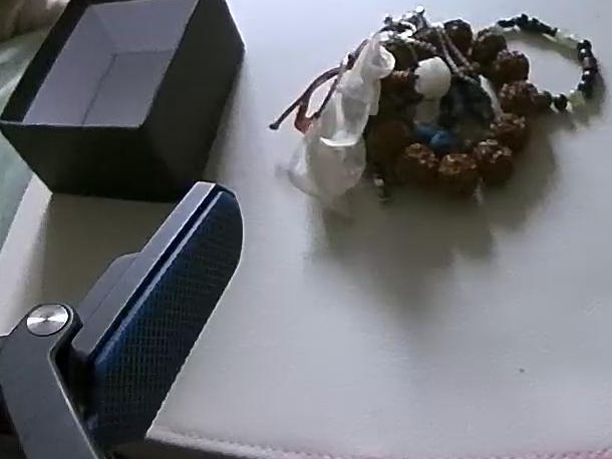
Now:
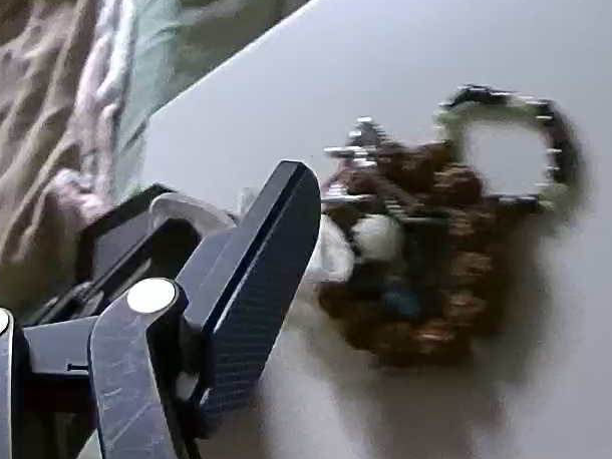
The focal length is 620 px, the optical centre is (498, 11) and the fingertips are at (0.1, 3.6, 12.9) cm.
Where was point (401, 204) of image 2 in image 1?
[457, 62]
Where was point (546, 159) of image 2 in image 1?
[579, 77]
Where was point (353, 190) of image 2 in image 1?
[419, 37]
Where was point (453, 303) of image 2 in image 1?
[482, 145]
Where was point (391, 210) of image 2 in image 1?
[449, 62]
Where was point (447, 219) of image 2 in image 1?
[491, 87]
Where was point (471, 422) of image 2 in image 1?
[458, 252]
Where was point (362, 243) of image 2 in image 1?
[418, 76]
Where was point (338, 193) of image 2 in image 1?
[404, 37]
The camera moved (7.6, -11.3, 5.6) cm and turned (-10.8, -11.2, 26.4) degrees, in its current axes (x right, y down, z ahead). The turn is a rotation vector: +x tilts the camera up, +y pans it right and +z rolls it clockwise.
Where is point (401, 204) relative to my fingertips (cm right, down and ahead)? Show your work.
In image 1: (457, 62)
Lens distortion: small
Corrected for the turn = (457, 62) rotated by (10.8, 11.2, -26.4) degrees = (575, -66)
Disparity in y = -66 - 204 = -270 px
Pixels from centre = -66 - 11 = -77 px
Depth = (focal length * move down - pixels from centre * move ahead) / disparity = (620 * (-11.3) - (-77) * 5.6) / (-270) = (-7006 - (-431.2)) / (-270) = -6574.8 / (-270) = 24.4 cm
Right of the camera: about -4.0 cm
Down from the camera: about 8.0 cm
From the fingertips = (right, down, depth) - fingertips = (-4.0, 8.0, 24.4) - (0.1, 3.6, 12.9) = (-4.1, 4.4, 11.5) cm
Between the fingers? no
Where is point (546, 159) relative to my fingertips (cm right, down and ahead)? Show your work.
In image 1: (579, 77)
Lens distortion: small
Corrected for the turn = (579, 77) rotated by (10.8, 11.2, -26.4) degrees = (699, -110)
Disparity in y = -110 - 159 = -269 px
Pixels from centre = -110 - 11 = -121 px
Depth = (focal length * move down - pixels from centre * move ahead) / disparity = (620 * (-11.3) - (-121) * 5.6) / (-269) = (-7006 - (-677.6)) / (-269) = -6328.4 / (-269) = 23.5 cm
Right of the camera: about 1.9 cm
Down from the camera: about 5.8 cm
From the fingertips = (right, down, depth) - fingertips = (1.9, 5.8, 23.5) - (0.1, 3.6, 12.9) = (1.8, 2.2, 10.6) cm
Between the fingers? no
